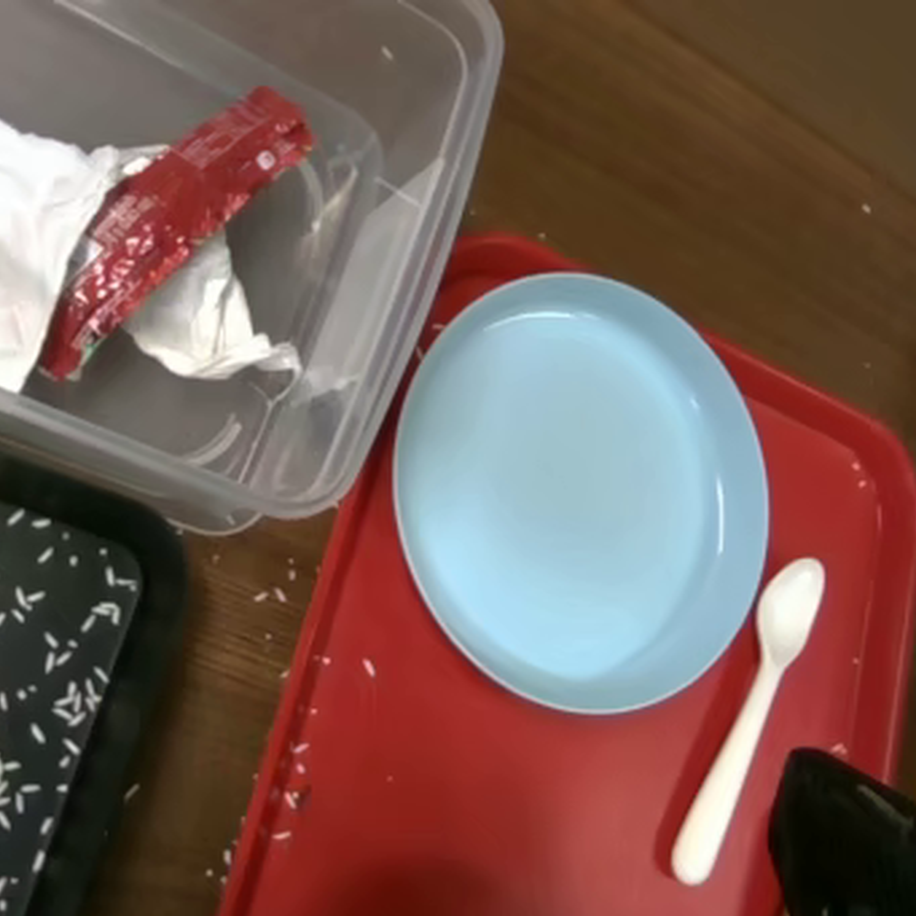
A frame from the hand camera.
### I want the one farther from the camera, the red wrapper or the plate. Tell me briefly.
My answer is the plate.

### Give your best guess for how wide the red wrapper is. Tell me briefly.
Just about 0.034 metres.

